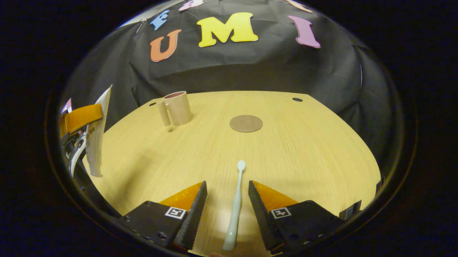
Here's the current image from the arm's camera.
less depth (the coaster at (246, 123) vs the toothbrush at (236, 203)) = toothbrush
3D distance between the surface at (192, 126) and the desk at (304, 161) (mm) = 321
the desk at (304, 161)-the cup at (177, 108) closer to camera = desk
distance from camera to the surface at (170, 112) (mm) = 308
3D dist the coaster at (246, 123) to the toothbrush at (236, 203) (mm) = 248
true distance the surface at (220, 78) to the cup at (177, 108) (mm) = 444
